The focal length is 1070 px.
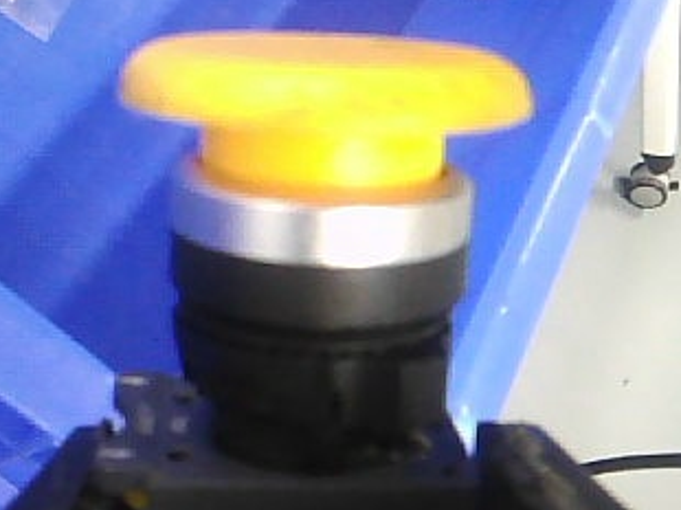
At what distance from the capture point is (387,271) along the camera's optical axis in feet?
0.34

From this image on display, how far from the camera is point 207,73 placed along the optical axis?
9.5 centimetres

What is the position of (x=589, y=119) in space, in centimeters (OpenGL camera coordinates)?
(6.1, 3.3, -26.7)

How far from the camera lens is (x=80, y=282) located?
1.171 feet

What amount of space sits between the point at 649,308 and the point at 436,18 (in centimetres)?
125.9

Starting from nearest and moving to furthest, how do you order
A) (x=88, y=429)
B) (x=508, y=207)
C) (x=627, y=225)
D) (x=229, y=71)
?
1. (x=229, y=71)
2. (x=88, y=429)
3. (x=508, y=207)
4. (x=627, y=225)

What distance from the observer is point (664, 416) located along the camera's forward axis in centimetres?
157.3

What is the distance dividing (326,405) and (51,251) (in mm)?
267

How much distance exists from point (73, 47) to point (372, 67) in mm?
310

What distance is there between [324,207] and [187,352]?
24 millimetres

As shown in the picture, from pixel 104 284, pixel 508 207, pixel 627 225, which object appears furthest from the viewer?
pixel 627 225

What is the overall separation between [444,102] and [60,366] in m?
0.09

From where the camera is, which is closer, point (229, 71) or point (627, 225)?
point (229, 71)

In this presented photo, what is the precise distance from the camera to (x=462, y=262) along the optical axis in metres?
0.11

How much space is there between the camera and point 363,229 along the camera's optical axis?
100 mm

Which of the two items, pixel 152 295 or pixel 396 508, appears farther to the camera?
pixel 152 295

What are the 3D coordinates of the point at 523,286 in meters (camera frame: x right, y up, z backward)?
(0.040, -0.007, -0.237)

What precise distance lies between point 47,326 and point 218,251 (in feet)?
0.25

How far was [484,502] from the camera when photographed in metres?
0.11

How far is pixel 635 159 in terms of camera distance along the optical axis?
1726mm

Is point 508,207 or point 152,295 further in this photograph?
point 152,295

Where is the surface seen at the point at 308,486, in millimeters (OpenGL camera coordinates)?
(-3, -23, -106)

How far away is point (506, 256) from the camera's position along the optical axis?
9.42 inches
